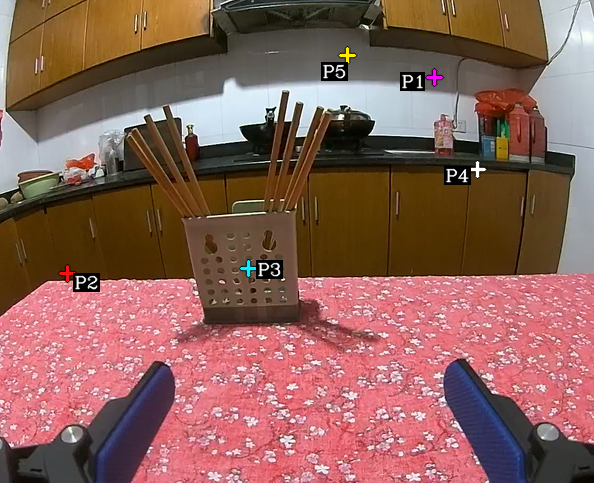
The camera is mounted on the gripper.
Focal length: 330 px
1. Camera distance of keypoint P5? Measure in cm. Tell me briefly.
Roughly 181 centimeters.
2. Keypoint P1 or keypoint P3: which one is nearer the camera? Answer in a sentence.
That would be keypoint P3.
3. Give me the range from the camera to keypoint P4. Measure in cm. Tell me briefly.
144 centimeters from the camera.
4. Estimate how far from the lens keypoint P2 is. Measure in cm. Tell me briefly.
162 centimeters from the camera.
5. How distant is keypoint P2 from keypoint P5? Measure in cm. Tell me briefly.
Roughly 216 centimeters.
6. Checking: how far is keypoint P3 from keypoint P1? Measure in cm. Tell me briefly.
205 centimeters or so.
